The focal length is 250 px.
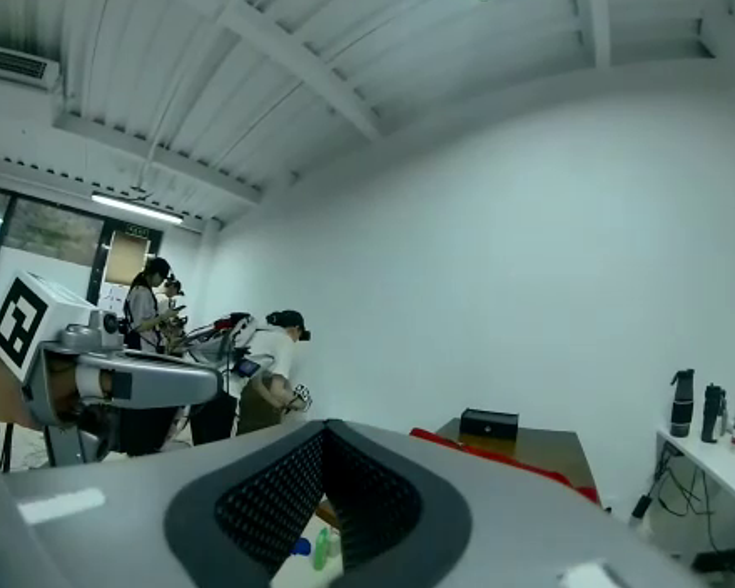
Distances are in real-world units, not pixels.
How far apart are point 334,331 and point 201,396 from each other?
1705mm

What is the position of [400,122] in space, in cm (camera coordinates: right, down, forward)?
(29.1, -136.0, 182.1)

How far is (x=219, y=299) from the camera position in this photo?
3247 mm

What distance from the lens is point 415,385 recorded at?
1.405 m

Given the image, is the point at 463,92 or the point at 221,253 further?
the point at 221,253

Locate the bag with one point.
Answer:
[488,425]

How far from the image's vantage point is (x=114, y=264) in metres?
3.002

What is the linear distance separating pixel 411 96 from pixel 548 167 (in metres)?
1.138

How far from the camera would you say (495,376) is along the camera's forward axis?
116.8cm

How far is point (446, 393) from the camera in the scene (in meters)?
1.290

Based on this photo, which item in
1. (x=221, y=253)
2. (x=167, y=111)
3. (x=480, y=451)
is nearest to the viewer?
(x=480, y=451)

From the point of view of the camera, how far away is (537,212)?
1.179 metres

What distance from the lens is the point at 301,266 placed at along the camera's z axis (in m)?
2.213

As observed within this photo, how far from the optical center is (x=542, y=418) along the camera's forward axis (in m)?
0.996

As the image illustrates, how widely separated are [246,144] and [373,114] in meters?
1.321

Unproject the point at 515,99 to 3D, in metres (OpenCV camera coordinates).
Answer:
(0.969, -1.220, 1.296)

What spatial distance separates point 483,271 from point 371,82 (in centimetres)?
153.8
